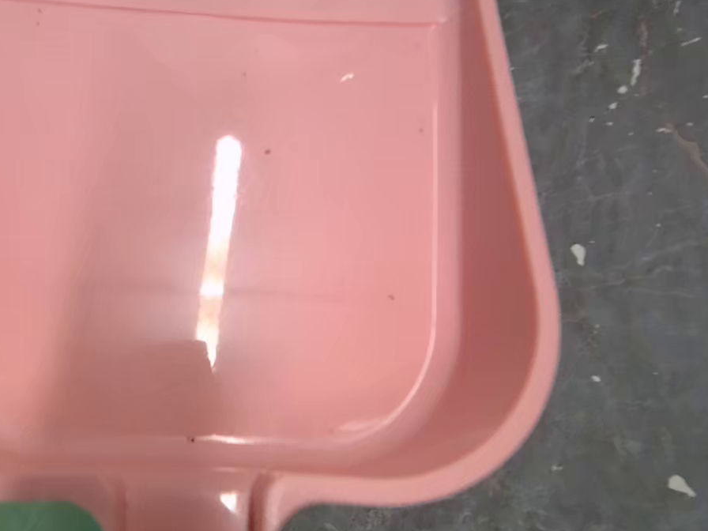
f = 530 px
the point at (321, 39) distance to camera (cm): 14.6
the point at (32, 309) camera distance (cm): 10.8
camera depth of the point at (77, 102) (cm): 12.1
